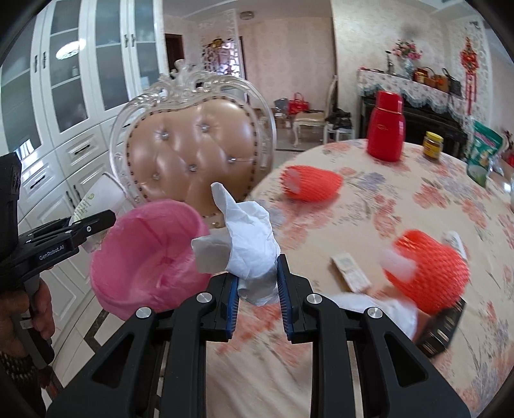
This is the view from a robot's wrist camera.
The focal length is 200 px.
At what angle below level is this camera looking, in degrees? 37
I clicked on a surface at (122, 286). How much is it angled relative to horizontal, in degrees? 86
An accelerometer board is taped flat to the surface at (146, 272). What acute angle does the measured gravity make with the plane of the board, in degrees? 50
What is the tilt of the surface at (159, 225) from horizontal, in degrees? 89
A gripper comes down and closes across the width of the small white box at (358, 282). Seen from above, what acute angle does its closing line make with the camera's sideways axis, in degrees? 11
